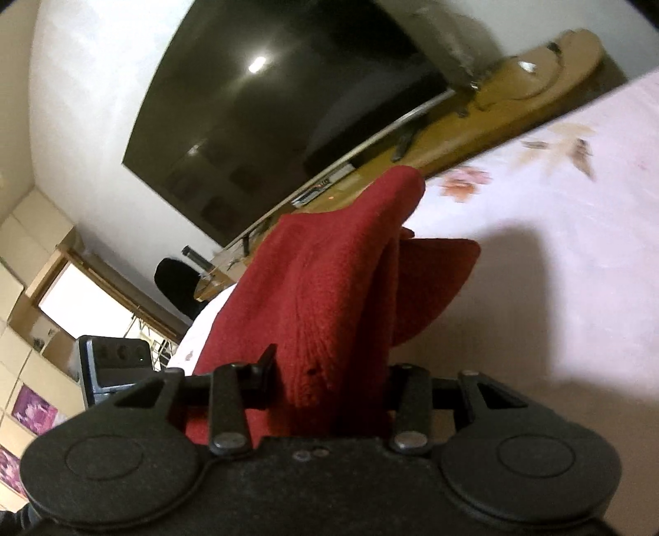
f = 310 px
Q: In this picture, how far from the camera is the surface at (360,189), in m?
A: 0.798 meters
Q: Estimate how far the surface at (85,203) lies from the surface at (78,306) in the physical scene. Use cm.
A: 146.3 centimeters
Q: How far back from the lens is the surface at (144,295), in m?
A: 3.024 meters
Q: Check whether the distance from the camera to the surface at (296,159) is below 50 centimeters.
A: nope
